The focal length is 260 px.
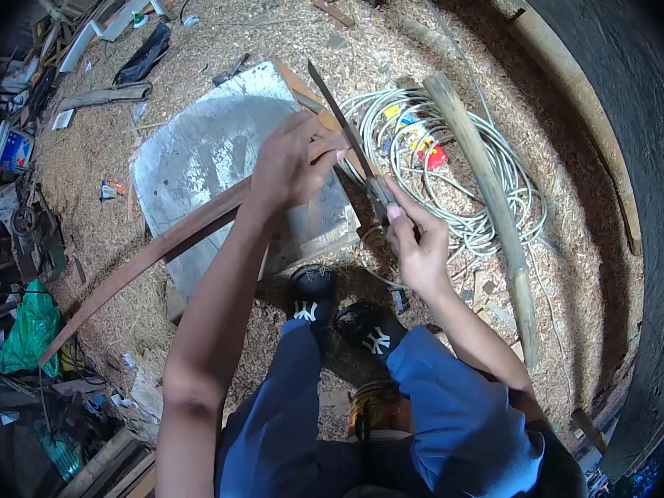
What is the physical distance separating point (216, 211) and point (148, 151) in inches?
7.61

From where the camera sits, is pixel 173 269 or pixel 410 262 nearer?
pixel 410 262

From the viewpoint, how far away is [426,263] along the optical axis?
0.277 m

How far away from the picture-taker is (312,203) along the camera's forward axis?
35.3 cm

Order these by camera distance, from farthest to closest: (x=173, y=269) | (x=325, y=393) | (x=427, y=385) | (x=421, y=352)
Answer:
(x=325, y=393), (x=421, y=352), (x=173, y=269), (x=427, y=385)

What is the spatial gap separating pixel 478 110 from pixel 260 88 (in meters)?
0.469

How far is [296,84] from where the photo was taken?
1.620 ft

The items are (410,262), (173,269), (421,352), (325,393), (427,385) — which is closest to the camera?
(410,262)

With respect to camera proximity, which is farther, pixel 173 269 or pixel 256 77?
pixel 173 269

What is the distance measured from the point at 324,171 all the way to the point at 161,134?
0.985 ft

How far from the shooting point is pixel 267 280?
593 mm

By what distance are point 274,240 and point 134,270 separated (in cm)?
26.3

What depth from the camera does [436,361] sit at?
0.359 m

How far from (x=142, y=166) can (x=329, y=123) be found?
396mm

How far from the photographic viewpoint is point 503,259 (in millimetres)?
504

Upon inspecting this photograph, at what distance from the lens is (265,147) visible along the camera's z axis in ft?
0.973

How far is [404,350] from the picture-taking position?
48.7 centimetres

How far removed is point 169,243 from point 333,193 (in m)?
0.264

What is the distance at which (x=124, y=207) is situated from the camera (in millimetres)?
592

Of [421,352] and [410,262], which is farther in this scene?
[421,352]

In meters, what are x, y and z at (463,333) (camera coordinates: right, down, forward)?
(0.172, 0.110, 0.291)

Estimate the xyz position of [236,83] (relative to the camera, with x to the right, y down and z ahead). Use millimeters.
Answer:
(-152, -265, 324)

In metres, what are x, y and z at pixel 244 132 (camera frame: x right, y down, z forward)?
(-0.129, -0.174, 0.337)
